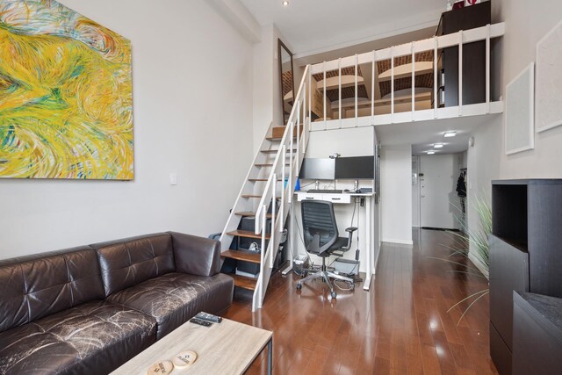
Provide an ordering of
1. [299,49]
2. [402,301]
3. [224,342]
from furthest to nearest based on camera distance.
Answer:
[299,49] > [402,301] > [224,342]

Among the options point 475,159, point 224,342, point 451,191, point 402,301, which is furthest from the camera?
point 451,191

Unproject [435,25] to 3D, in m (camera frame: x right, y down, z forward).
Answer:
(2.70, -2.83, 4.25)

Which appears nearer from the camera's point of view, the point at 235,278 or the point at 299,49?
the point at 235,278

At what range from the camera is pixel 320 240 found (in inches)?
115

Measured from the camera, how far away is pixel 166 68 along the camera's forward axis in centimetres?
276

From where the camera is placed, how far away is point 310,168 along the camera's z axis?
12.3ft

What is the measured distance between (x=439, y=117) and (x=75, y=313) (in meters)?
4.08

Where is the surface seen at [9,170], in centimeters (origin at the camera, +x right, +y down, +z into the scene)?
(-179, -11, 160)

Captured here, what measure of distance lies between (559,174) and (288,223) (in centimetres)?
298

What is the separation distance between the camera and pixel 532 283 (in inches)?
48.8

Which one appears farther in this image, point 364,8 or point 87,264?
point 364,8

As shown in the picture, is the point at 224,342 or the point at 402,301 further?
the point at 402,301

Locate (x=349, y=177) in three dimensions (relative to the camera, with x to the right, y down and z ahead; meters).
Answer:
(0.98, -0.14, 3.46)

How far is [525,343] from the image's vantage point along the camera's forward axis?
1.09 m

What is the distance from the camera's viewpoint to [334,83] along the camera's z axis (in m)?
4.30

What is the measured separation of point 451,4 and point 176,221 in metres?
4.82

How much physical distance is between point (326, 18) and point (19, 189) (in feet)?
15.8

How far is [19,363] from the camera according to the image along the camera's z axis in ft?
3.65

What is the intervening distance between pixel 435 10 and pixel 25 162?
19.0 feet

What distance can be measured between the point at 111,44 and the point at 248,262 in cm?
253

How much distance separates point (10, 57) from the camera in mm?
1604

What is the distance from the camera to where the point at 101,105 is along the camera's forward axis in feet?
6.88
